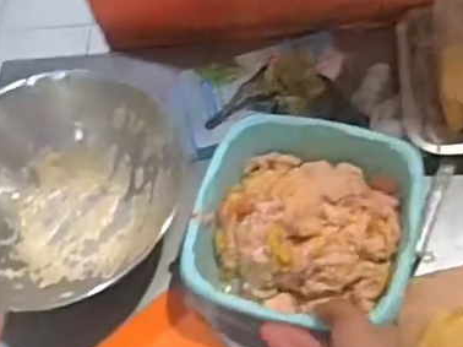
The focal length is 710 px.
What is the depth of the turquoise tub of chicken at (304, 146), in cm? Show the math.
Opposite edges: (188, 222), (422, 222)
Actual span: about 22.3 cm
Span in the image = 422 - 188 = 234 px
Distance = focal length * actual span / span in the image = 710 * 22.3 / 234 = 67.7 cm
